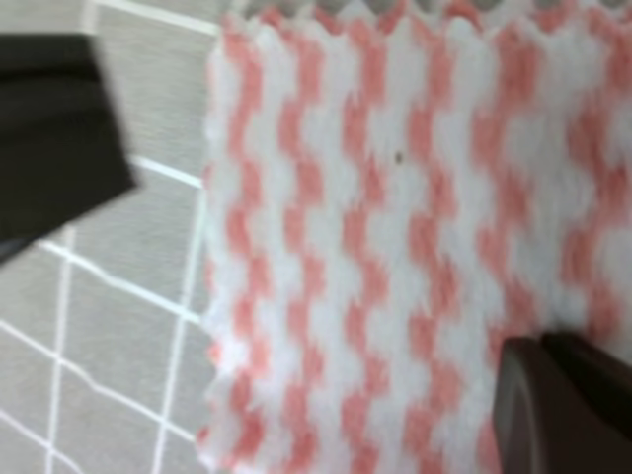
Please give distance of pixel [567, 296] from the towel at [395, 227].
The 3D distance between pixel [567, 296] and the towel at [395, 227] comes to 4.1 centimeters.
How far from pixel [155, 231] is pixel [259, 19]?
In the real scene, pixel [259, 19] and pixel [155, 231] are separated by 6.6 centimeters, point to point.
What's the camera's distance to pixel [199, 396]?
The range from the camera to pixel [199, 396] is 17.9 centimeters.
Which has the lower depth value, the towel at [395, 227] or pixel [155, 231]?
Of the towel at [395, 227] and pixel [155, 231], the one in front from the camera's view is the towel at [395, 227].
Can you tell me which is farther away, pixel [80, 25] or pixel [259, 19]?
Seen from the camera, of pixel [80, 25] and pixel [259, 19] the further one is pixel [80, 25].
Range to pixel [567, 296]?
The z-distance from the camera to pixel [567, 296] is 13.1 centimeters.
